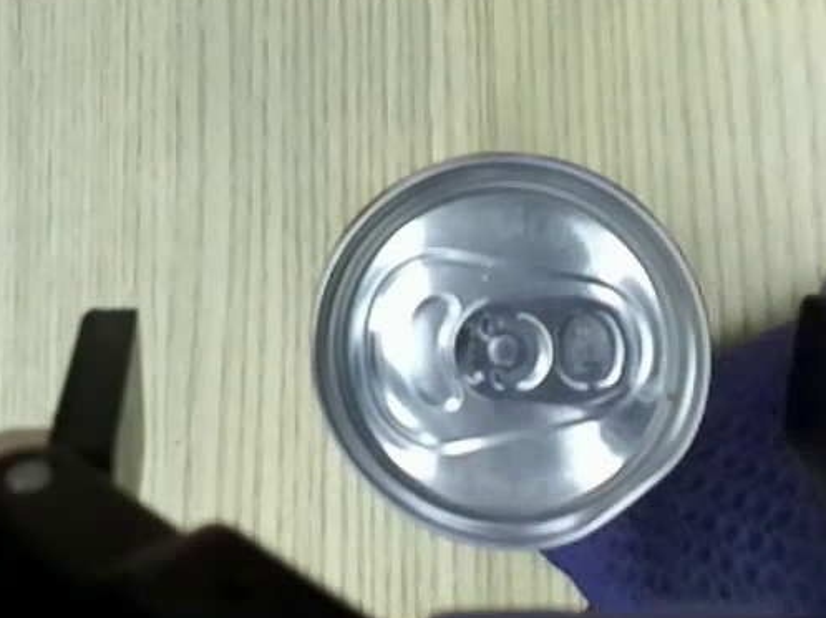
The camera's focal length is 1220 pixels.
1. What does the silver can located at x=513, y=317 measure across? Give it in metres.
It's about 0.058 m across.
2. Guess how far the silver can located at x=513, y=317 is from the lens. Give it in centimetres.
That's 18.4 cm.
